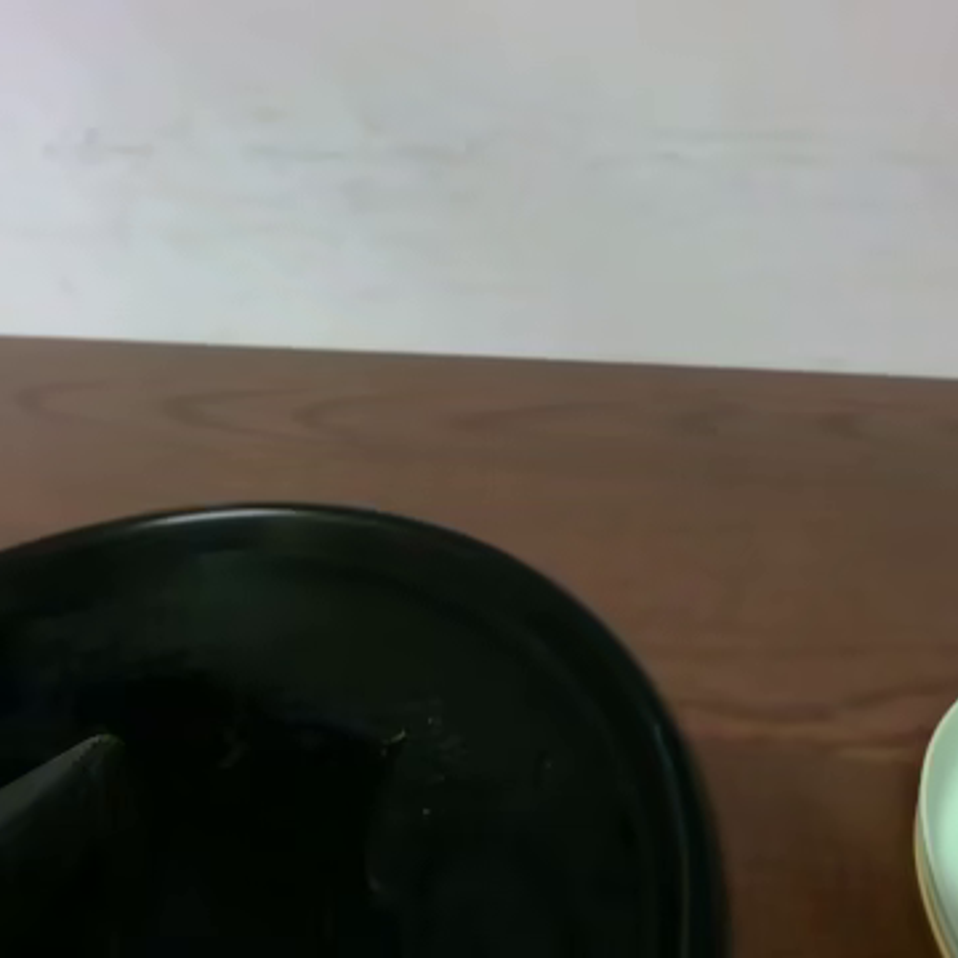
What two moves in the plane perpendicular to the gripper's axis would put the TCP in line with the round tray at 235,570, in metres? 0.145 metres to the left, then 0.135 metres down.
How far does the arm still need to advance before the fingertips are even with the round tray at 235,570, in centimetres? 27.3 centimetres.
